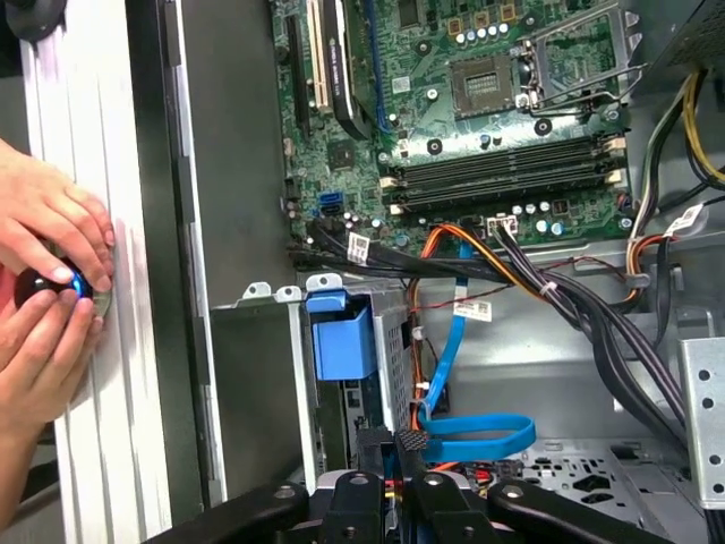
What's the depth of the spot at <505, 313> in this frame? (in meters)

Roughly 0.336 meters from the viewpoint.

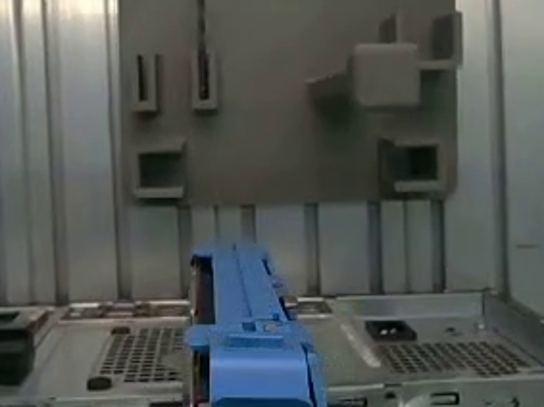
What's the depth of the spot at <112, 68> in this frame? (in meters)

Roughly 0.470 meters from the viewpoint.

